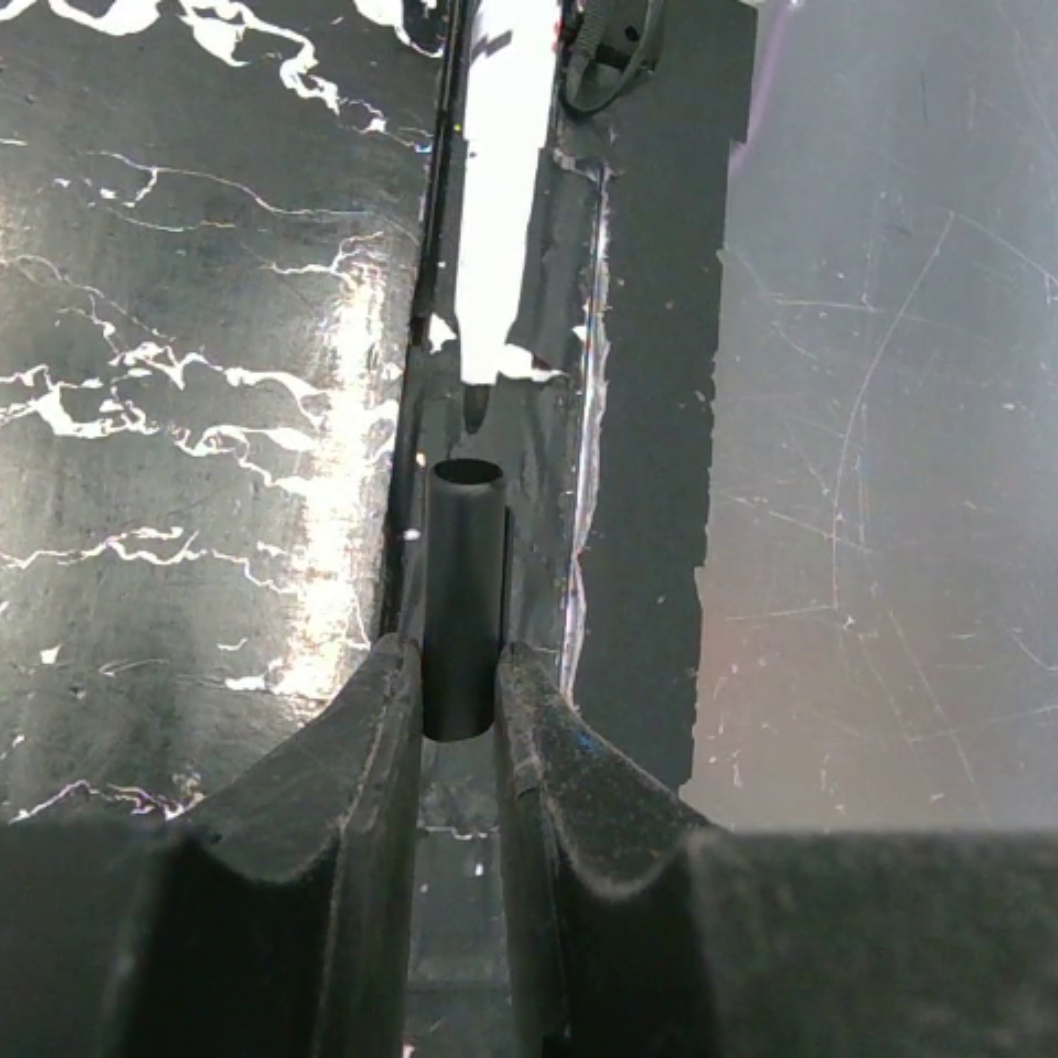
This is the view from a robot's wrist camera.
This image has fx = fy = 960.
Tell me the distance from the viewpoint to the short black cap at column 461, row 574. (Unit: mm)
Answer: 132 mm
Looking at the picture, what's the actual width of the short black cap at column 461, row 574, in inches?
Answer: 0.4 in
